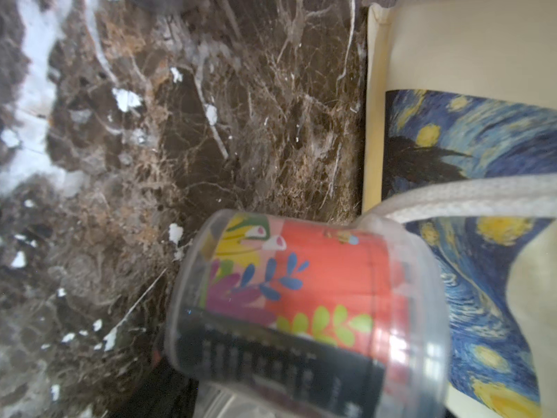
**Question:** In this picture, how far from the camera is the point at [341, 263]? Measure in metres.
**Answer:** 0.063 m

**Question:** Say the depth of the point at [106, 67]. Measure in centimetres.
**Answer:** 9.5 cm

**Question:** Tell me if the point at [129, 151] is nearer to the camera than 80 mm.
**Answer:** no

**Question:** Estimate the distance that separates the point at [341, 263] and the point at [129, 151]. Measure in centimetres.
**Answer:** 10.2 cm

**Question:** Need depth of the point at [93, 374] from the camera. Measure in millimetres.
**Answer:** 115 mm

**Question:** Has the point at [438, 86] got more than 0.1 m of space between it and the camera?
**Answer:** yes

